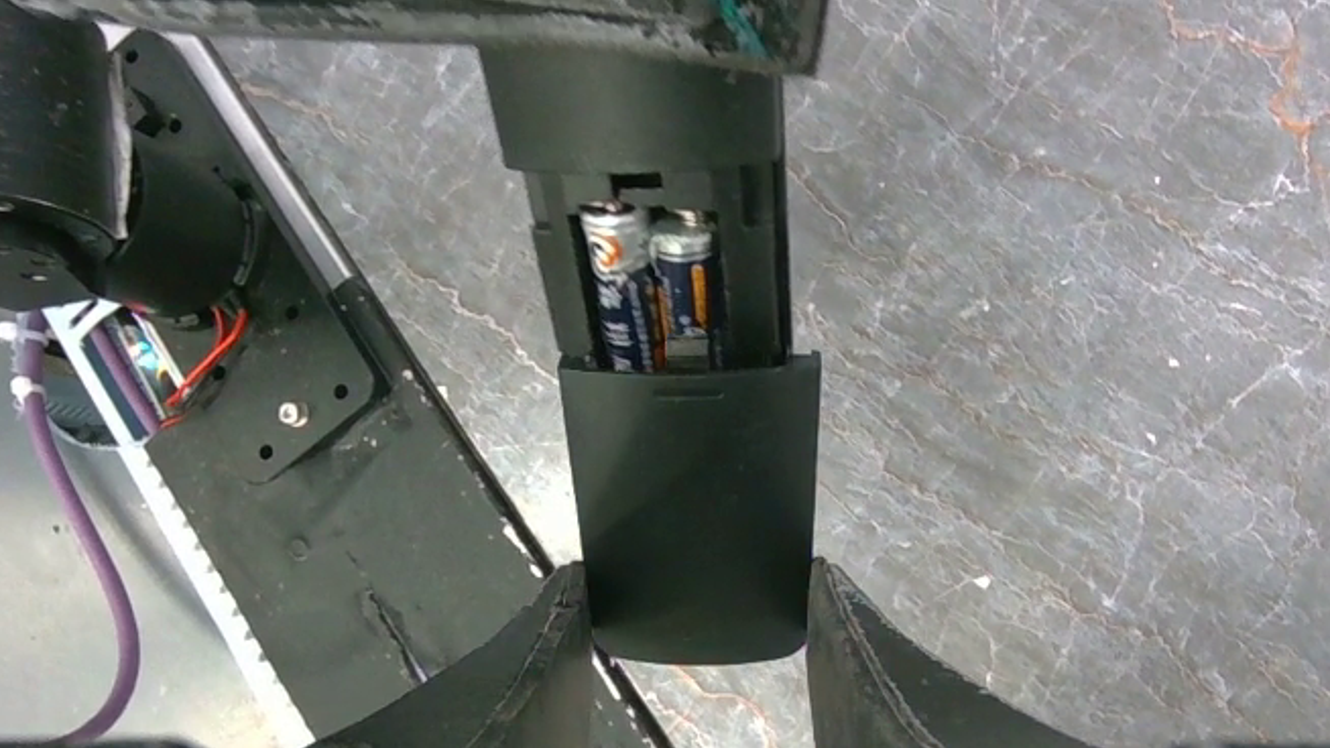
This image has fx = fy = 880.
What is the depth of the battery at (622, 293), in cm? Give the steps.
Physical size ≈ 2.4 cm
Endpoints: (612, 202), (631, 370)
Size in pixels = √((631 − 612)² + (370 − 202)²) = 169 px
Depth = focal length × physical size / size in pixels = 880 × 2.4 / 169 = 12.5 cm
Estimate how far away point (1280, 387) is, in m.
0.29
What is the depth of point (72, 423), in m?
0.38
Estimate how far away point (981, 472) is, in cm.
30.3
